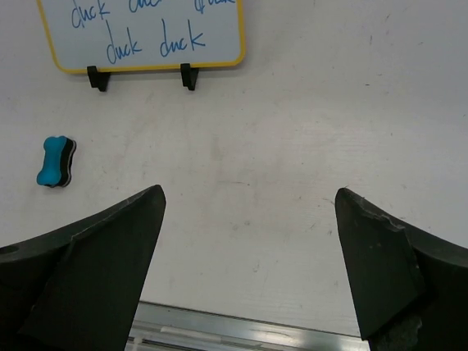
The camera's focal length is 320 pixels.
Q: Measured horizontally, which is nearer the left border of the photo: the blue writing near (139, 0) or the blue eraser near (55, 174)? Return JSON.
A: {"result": "the blue eraser"}
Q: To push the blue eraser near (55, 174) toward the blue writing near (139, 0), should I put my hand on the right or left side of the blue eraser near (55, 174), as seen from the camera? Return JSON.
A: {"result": "left"}
